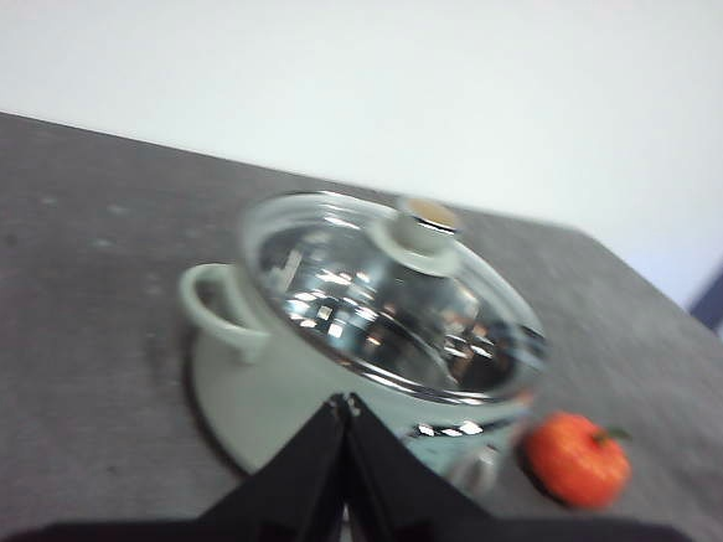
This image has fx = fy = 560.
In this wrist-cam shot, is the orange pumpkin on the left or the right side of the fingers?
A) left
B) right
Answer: B
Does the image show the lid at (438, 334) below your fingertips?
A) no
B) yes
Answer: A
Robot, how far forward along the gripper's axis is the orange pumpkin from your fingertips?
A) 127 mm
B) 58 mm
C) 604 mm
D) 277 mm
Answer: D
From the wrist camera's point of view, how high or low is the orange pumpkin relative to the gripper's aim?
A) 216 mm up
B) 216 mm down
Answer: B
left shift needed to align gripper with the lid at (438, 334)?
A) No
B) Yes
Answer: A
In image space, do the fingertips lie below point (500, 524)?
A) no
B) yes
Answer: A
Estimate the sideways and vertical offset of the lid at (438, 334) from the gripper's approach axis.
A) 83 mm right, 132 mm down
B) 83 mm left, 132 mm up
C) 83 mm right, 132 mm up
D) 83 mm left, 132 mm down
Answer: A
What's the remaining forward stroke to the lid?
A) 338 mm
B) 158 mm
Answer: A
